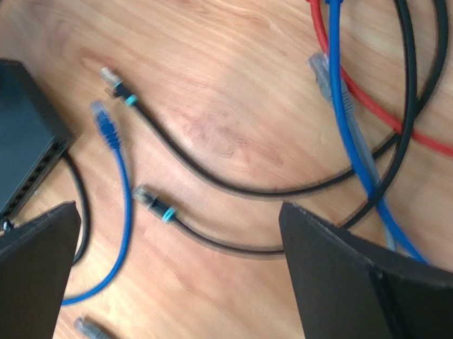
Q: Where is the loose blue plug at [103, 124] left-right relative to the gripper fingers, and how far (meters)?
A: left by 0.065 meters
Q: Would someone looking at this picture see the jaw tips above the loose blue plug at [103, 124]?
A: no
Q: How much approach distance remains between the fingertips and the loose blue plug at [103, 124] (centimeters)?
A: 14.0 centimeters
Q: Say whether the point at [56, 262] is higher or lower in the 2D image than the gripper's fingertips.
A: lower
